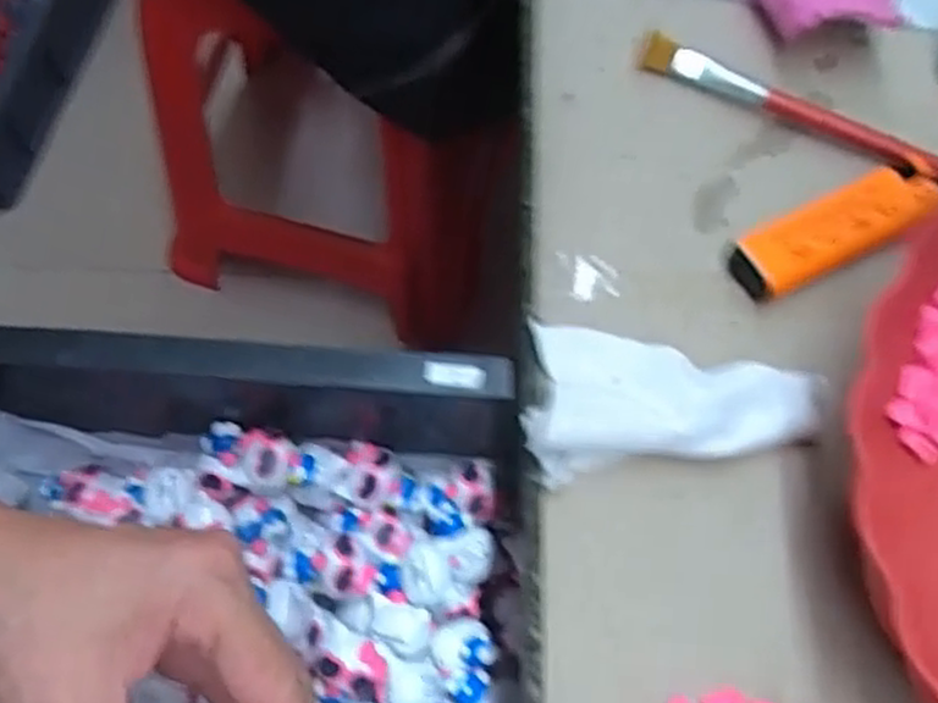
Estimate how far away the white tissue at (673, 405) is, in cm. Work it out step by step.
Opposite edges: (530, 407), (815, 430)
True size ≈ 9.4 cm
Apparent size = √((815 − 530)² + (430 − 407)²) = 286 px
Focal length ≈ 900 px
Depth = focal length × true size ÷ apparent size = 900 × 9.4 ÷ 286 = 29.6 cm
